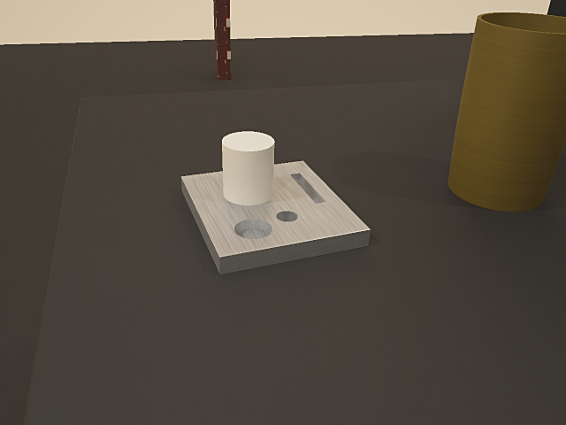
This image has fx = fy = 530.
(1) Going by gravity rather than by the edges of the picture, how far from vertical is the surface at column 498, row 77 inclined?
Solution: About 0 degrees.
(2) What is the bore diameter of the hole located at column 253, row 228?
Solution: About 2.8 centimetres.
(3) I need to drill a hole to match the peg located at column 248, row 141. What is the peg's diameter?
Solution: About 4.1 centimetres.
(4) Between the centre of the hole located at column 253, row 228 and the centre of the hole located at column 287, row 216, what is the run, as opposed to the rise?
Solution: About 3.2 centimetres.
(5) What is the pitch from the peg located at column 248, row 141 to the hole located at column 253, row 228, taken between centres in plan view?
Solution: About 5.7 centimetres.
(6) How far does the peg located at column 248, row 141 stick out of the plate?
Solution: About 4.7 centimetres.
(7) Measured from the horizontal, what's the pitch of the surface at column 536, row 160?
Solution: About 88 degrees.
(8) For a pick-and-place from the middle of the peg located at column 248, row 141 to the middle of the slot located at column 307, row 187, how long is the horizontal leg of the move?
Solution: About 5.1 centimetres.
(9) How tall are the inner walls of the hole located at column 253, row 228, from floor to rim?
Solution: About 0.8 centimetres.
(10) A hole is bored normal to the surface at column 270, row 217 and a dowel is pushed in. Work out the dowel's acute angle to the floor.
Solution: About 89 degrees.
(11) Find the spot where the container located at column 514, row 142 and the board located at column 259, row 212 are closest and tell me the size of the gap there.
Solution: About 11.7 centimetres.
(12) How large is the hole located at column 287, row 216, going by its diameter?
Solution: About 1.7 centimetres.
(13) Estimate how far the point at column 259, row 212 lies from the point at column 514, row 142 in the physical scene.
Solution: About 21.2 centimetres.
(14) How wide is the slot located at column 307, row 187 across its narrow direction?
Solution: About 0.9 centimetres.
